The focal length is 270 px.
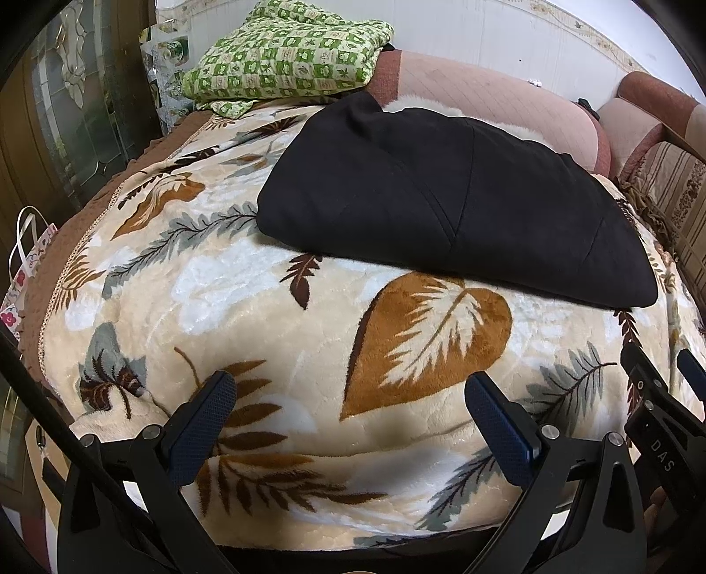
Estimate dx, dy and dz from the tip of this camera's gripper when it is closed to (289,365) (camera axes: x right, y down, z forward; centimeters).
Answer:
(-4.1, 1.2, 4.4)

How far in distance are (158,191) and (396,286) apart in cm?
32.8

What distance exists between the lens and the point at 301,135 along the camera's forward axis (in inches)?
10.30

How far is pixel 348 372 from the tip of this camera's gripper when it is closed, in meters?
0.047

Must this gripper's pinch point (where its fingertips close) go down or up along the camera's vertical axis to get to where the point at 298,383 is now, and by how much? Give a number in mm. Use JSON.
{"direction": "down", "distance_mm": 23}

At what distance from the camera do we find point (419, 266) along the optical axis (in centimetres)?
23.0

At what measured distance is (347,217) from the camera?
0.680 feet

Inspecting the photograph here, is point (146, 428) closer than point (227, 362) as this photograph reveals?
Yes

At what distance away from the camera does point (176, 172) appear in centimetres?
36.5

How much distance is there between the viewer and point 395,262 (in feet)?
0.762

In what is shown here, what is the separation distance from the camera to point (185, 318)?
185mm

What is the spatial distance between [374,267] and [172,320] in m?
0.174

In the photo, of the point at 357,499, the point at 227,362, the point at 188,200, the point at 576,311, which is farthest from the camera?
the point at 188,200

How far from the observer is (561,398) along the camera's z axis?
0.505 feet

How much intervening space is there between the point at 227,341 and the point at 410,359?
13.0 cm

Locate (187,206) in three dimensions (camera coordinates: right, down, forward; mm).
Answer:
(-199, -108, 275)

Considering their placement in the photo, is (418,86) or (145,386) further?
(418,86)

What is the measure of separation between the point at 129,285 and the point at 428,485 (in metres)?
0.306

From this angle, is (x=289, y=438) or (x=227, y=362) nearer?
(x=289, y=438)

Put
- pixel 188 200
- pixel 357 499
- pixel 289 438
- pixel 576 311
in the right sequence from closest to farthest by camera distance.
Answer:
1. pixel 357 499
2. pixel 289 438
3. pixel 576 311
4. pixel 188 200

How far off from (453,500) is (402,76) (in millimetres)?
777

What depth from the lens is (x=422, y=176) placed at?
0.201m

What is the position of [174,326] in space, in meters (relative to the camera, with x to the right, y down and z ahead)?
(-0.139, 0.024, 0.180)

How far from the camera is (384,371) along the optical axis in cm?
17.6

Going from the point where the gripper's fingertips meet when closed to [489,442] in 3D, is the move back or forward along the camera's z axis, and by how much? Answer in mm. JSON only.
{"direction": "back", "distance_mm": 49}

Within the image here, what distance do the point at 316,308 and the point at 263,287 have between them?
47 millimetres

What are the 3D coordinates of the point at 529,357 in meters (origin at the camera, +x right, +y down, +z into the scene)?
(0.142, 0.050, 0.180)
